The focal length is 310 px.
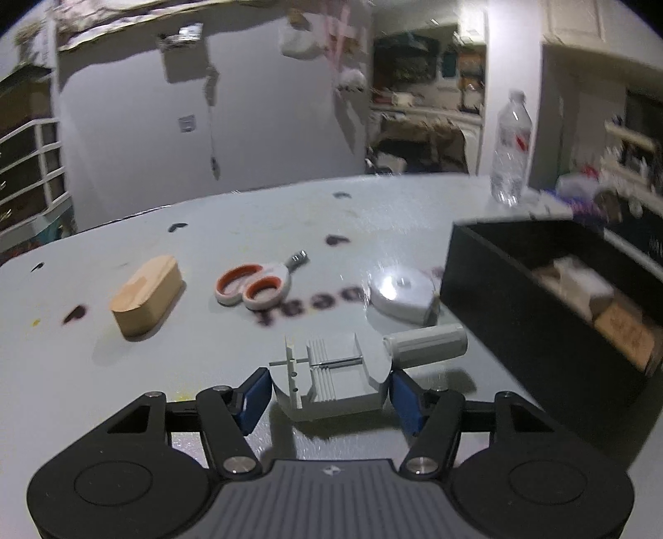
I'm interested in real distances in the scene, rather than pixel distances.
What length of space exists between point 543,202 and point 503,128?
0.160 meters

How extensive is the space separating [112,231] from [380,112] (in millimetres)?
2877

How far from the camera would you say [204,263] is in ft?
0.975

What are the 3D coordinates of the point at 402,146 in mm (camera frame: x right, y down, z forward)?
(275, -599, 1059)

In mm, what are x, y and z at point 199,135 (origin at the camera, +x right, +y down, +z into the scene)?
(-434, -553, 851)

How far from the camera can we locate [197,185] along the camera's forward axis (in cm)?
94.2

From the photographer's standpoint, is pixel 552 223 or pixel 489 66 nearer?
pixel 552 223

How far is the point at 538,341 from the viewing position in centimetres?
15.3

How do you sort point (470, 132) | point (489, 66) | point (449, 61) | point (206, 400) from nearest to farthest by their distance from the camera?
point (206, 400) < point (489, 66) < point (470, 132) < point (449, 61)

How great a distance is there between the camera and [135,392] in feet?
0.546

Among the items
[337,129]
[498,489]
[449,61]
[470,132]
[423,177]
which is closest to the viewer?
[498,489]

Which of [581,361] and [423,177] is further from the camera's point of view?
[423,177]

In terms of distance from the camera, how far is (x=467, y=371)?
18.5cm

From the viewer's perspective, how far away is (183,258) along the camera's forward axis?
0.307 meters

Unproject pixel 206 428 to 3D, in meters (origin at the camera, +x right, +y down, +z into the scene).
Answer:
(-0.034, 0.034, 0.075)

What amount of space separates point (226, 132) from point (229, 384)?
3.211 ft

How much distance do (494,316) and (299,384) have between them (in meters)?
0.137

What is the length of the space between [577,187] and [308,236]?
45.8 centimetres

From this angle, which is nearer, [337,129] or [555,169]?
[337,129]

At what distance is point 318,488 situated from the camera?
0.178 feet

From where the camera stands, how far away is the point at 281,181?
1.056 metres

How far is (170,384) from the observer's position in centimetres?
17.4

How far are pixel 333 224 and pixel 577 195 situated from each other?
423mm
